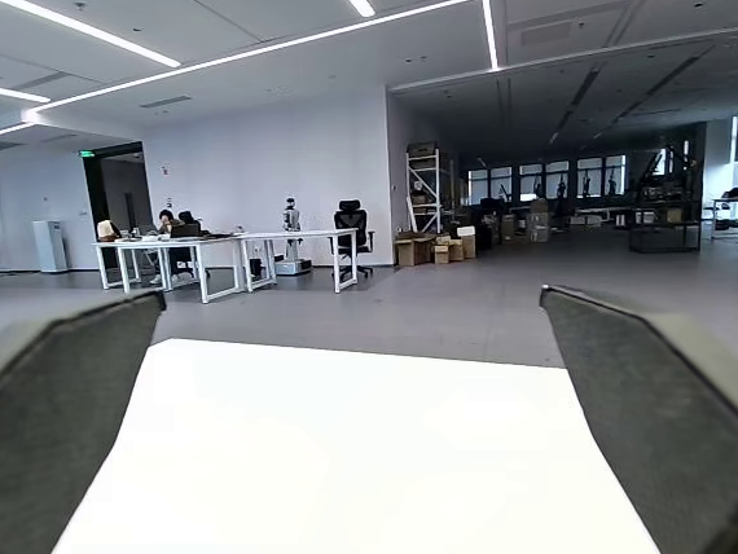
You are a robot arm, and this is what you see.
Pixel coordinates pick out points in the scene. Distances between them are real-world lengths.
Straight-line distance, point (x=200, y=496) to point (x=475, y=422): 0.248 m.
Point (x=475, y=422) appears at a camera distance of 0.375 m.
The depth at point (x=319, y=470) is 0.325 m.
